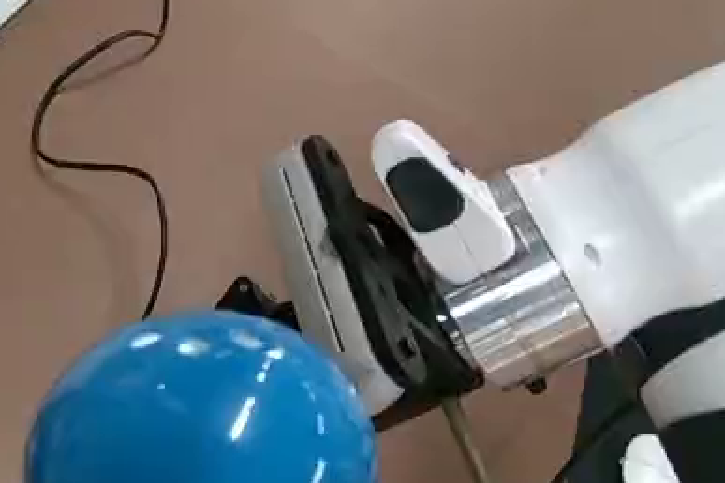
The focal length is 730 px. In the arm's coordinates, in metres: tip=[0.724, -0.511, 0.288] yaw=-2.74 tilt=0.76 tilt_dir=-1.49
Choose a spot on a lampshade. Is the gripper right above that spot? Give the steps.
Lampshade: at (201, 461)
Where the gripper would land: (227, 455)
Gap right in the picture ≈ -0.015 m
Gap up in the picture ≈ -0.015 m
Picture right, in the arm's axes = (cos(yaw), sin(yaw)) = (cos(-2.74), sin(-2.74)) = (-0.920, -0.391)
Picture up, in the arm's axes = (-sin(yaw), cos(yaw)) = (0.391, -0.920)
Move = gap right · picture right + gap up · picture up = -0.015 · (-0.920, -0.391) + (-0.015) · (0.391, -0.920) = (0.008, 0.020) m
Goal = tip + move = (0.724, -0.511) + (0.008, 0.020) = (0.732, -0.491) m
Length of the move = √(0.008² + 0.020²) = 0.022 m
Lined up (within 0.02 m)? 0.022 ≥ 0.02, so no
